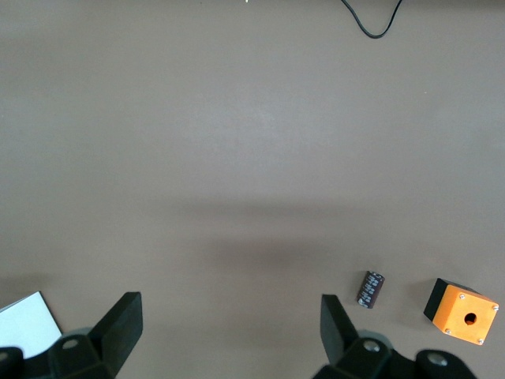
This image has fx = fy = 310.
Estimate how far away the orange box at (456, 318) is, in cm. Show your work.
Actual size ≈ 8.7 cm
Edges: (449, 336), (470, 289)
Size in pixels = √((470 − 449)² + (336 − 289)²) = 51 px
Distance = focal length × actual size / size in pixels = 310 × 8.7 / 51 = 52.9 cm
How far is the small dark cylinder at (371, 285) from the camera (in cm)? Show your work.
Actual size ≈ 6.5 cm
Edges: (362, 305), (377, 273)
Size in pixels = √((377 − 362)² + (305 − 273)²) = 35 px
Distance = focal length × actual size / size in pixels = 310 × 6.5 / 35 = 57.6 cm
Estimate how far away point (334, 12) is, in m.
0.524
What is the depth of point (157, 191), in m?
0.565
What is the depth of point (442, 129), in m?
0.542
